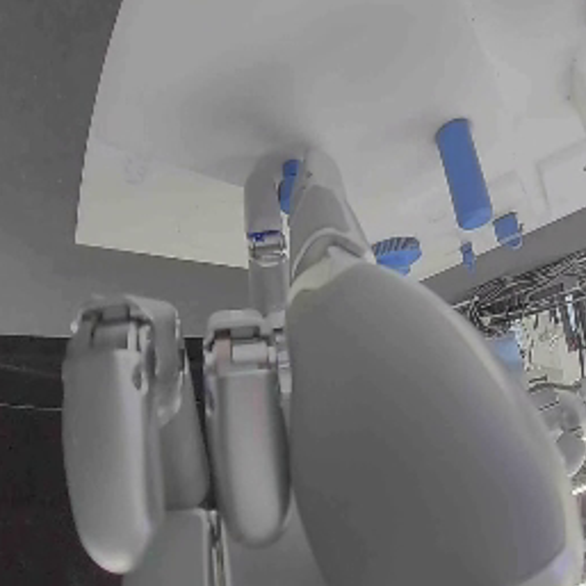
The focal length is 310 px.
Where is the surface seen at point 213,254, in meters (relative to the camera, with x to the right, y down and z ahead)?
(-0.063, -0.024, 0.242)

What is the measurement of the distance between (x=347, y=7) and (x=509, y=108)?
0.099 m

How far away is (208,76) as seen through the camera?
9.8 cm

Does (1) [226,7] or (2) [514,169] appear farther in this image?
(2) [514,169]

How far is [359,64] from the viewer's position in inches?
3.91

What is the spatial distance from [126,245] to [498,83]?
0.240 meters

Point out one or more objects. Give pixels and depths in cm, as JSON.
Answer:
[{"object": "blue pin", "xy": [464, 172], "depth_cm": 10.9}]

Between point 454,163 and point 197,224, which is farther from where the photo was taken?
point 197,224

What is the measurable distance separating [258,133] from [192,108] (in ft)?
0.095

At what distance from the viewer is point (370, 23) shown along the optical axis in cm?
8.5

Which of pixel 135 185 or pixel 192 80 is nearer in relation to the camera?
pixel 192 80

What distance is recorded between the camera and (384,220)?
216 mm

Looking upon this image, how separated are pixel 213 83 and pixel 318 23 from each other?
0.040 metres

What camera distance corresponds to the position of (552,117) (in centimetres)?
11.7

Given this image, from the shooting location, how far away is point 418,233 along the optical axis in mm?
254

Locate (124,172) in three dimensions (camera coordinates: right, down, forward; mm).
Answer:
(-85, -45, 139)

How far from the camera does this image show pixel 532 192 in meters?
0.190

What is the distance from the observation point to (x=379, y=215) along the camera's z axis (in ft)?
0.681
